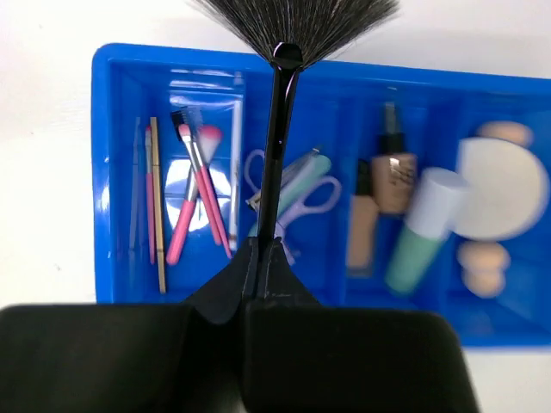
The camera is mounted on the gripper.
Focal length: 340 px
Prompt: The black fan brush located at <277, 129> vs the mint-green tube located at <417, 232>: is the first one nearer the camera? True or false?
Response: True

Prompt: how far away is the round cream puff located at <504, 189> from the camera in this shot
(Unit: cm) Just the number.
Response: 27.4

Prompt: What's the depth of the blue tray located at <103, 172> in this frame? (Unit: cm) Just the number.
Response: 21.2

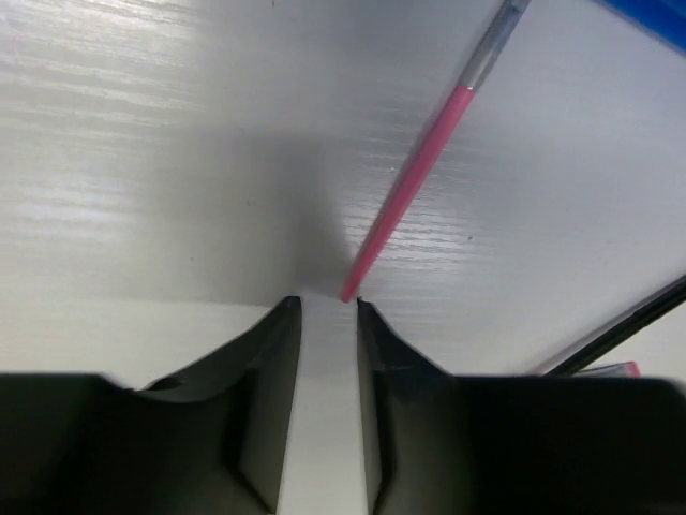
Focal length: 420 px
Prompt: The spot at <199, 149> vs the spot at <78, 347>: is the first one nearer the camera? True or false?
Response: True

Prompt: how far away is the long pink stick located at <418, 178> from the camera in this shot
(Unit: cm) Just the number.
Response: 13.4

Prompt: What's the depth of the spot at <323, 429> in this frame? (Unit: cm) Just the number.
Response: 19.3

